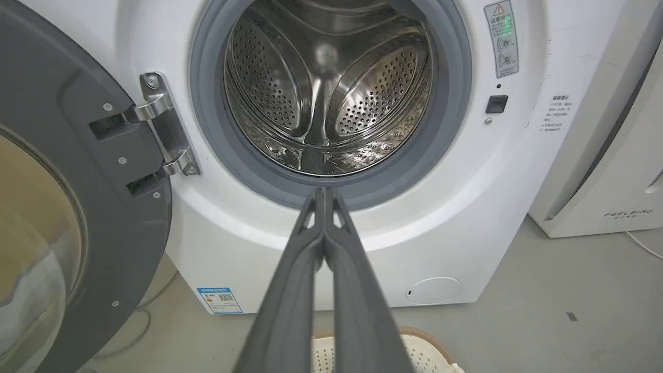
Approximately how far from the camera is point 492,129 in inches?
13.24

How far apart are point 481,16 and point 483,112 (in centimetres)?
11.3

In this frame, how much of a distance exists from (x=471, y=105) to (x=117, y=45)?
41.0 cm

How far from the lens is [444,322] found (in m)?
0.574

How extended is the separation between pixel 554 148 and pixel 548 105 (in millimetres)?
72

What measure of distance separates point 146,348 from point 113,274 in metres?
0.393

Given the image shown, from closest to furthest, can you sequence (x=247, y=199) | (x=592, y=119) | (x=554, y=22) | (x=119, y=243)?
1. (x=554, y=22)
2. (x=119, y=243)
3. (x=247, y=199)
4. (x=592, y=119)

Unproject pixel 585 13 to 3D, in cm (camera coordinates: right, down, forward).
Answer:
(25.9, -17.6, 23.9)

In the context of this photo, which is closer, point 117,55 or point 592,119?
point 117,55

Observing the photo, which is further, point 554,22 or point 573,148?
point 573,148

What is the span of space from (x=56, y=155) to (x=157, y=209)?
0.115 m

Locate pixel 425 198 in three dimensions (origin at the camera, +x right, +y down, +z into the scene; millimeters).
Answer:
(149, 20, 408)

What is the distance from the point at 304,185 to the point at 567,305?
0.683 m

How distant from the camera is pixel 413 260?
0.471 m

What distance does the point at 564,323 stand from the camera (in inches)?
21.77

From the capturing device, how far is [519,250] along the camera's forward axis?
0.716 metres

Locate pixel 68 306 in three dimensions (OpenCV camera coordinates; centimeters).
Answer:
(-30.8, 14.1, 28.1)

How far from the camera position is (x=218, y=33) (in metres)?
0.261

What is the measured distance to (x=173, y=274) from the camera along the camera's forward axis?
70.4 cm

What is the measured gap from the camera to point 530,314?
1.894 ft

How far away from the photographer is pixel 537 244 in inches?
28.58

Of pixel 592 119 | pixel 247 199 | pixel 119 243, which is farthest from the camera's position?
pixel 592 119

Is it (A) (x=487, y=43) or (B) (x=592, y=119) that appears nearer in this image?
(A) (x=487, y=43)
